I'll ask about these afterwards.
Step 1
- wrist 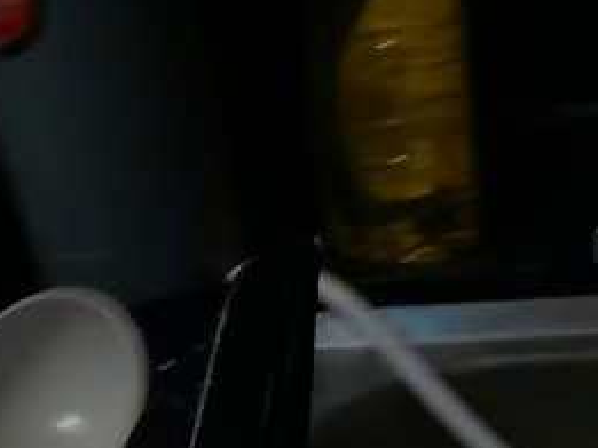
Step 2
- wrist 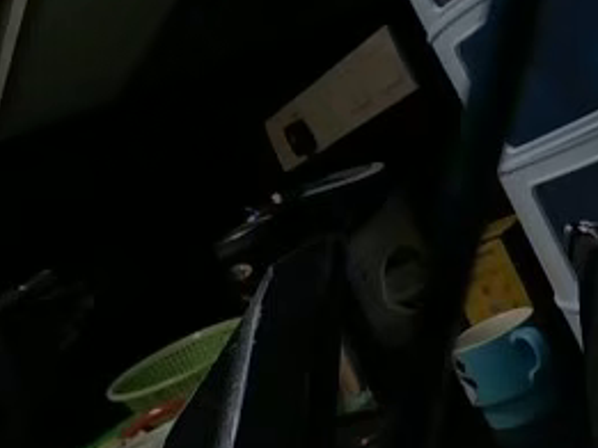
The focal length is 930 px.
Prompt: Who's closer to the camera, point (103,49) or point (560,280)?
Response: point (560,280)

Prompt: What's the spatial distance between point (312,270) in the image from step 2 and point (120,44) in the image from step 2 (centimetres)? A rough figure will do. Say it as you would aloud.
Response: one hundred centimetres

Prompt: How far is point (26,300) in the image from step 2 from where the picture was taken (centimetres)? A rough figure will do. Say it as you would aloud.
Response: twenty-four centimetres

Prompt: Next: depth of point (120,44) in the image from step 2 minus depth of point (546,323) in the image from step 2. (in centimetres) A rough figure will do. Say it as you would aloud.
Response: twenty-nine centimetres

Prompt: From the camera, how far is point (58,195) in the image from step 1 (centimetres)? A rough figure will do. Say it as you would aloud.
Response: forty-five centimetres

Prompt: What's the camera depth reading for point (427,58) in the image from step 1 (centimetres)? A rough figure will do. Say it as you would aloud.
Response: forty-four centimetres

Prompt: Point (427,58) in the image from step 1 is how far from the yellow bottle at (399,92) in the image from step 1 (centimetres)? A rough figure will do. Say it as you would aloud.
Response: two centimetres

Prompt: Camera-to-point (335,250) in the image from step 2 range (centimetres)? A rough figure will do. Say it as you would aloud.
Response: ten centimetres

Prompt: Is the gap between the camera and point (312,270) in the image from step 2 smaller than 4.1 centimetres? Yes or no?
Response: no

